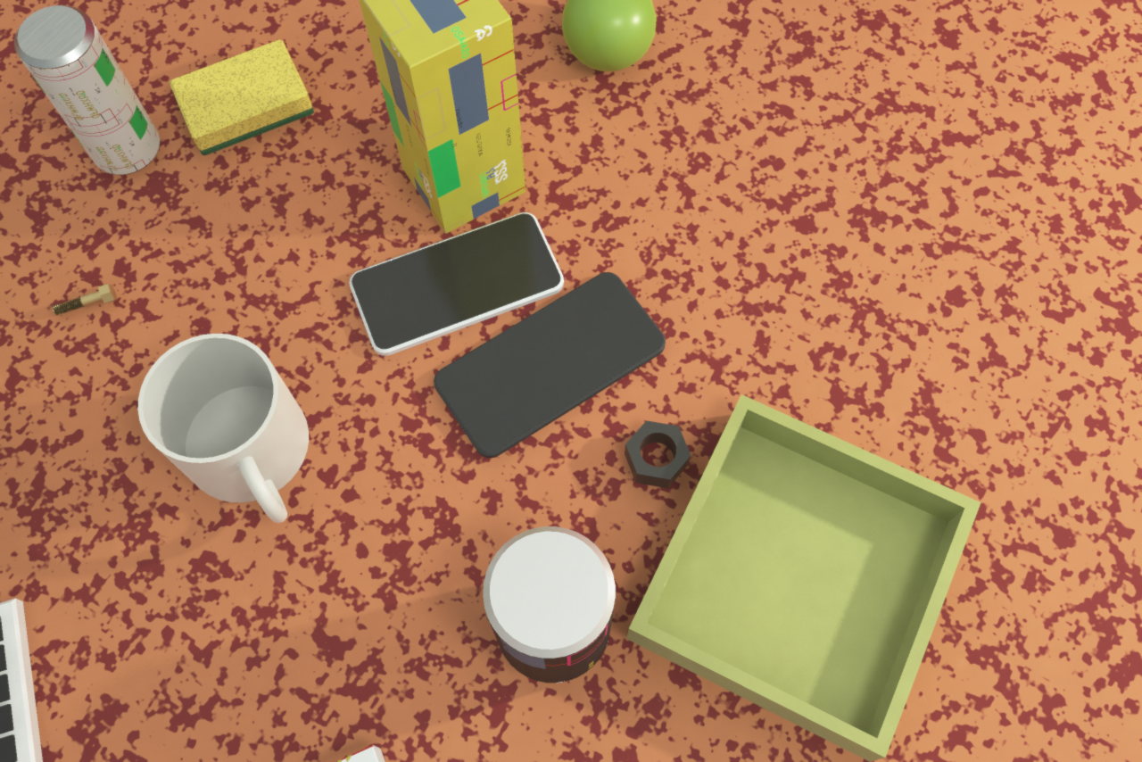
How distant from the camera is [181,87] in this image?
848 mm

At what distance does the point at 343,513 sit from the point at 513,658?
169 millimetres

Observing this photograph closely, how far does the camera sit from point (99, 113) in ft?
2.55

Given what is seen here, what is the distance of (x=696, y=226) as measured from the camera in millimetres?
827

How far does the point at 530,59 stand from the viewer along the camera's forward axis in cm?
88.8

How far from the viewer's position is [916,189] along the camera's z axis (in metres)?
0.84

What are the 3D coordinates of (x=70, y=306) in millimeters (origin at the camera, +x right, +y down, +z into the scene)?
(-362, -54, 794)

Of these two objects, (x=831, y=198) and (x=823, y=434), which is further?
(x=831, y=198)

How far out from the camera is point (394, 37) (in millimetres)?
657

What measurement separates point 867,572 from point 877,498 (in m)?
0.05

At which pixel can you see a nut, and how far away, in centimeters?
(663, 437), 74.8 centimeters

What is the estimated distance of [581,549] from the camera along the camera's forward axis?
2.032ft

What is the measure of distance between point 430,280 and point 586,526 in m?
0.21

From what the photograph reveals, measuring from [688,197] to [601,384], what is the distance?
0.17 m

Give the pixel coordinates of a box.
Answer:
(451, 101)

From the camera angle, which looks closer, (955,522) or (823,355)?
(955,522)

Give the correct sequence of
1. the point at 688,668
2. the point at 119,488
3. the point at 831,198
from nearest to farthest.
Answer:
the point at 688,668 < the point at 119,488 < the point at 831,198

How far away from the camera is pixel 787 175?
2.769 feet

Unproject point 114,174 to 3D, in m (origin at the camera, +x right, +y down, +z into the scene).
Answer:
(-0.350, -0.158, 0.843)
